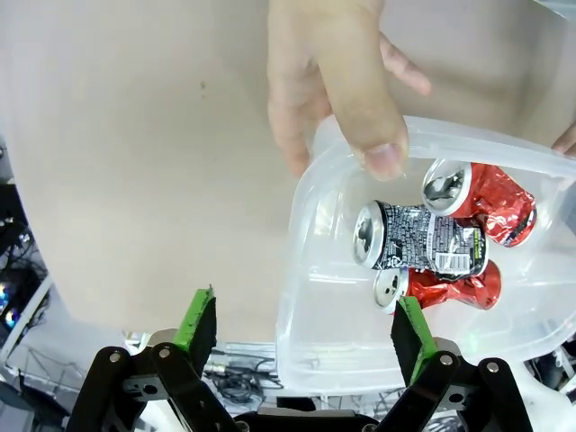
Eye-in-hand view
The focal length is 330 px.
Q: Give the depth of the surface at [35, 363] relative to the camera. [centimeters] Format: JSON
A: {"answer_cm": 189.7}
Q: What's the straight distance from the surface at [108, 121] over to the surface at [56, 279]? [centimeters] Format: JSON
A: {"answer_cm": 26.3}
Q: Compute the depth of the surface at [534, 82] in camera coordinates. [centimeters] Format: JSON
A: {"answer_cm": 30.8}
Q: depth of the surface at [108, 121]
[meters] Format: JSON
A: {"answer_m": 0.314}
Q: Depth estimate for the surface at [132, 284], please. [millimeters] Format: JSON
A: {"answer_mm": 428}
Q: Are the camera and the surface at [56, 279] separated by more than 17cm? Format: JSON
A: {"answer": true}
